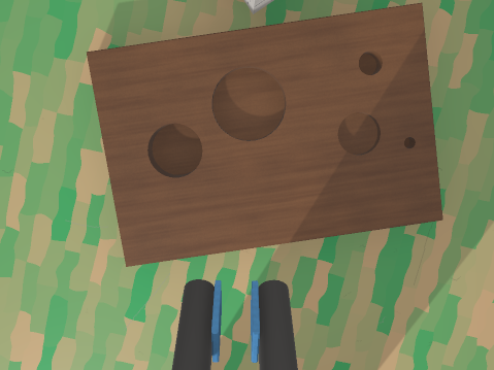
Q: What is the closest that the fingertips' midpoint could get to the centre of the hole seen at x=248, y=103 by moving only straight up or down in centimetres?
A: About 6.6 cm.
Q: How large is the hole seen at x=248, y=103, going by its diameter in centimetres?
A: About 3.8 cm.
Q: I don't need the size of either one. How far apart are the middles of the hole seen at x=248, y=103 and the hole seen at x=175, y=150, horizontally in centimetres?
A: About 4.5 cm.
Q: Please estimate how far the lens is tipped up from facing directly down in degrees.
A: About 9 deg.
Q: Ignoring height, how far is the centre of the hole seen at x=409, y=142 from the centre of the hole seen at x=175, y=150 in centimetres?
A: About 12.3 cm.
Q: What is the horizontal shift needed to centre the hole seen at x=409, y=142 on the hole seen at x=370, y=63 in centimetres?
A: About 4.7 cm.
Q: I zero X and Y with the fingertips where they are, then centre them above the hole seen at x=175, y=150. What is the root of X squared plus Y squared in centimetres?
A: About 5.3 cm.
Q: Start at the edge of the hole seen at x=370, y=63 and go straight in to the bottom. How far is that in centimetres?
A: About 0.9 cm.
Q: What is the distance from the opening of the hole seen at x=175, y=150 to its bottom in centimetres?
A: About 1.1 cm.
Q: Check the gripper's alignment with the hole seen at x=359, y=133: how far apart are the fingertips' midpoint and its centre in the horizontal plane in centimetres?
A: About 8.1 cm.
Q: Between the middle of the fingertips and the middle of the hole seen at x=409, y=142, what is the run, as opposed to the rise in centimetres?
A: About 10.1 cm.
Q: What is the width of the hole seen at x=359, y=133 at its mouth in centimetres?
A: About 2.2 cm.
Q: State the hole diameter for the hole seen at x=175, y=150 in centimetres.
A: About 2.9 cm.
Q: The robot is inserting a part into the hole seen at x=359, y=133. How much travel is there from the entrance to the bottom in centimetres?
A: About 0.4 cm.
